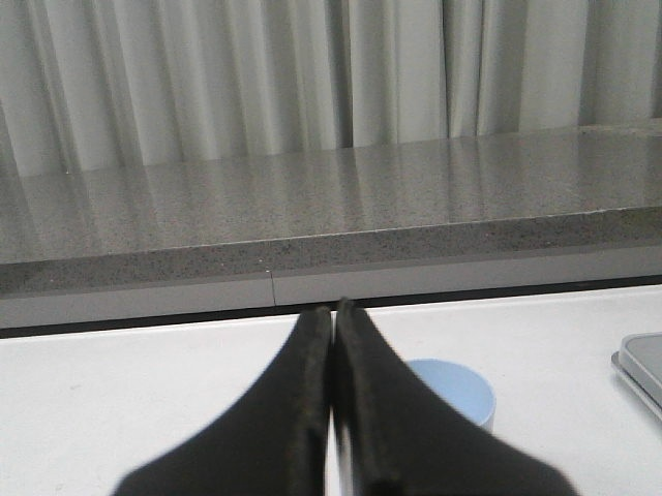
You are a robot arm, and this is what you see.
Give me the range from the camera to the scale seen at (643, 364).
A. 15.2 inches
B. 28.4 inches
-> A.
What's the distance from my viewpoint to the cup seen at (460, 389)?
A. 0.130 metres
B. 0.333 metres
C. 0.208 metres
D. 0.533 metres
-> B.
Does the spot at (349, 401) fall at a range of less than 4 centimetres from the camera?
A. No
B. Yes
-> A.
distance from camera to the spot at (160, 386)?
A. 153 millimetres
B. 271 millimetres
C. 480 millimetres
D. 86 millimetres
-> C.
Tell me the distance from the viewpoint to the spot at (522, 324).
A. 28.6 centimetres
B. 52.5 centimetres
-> B.
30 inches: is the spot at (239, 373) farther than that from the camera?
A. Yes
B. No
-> B.
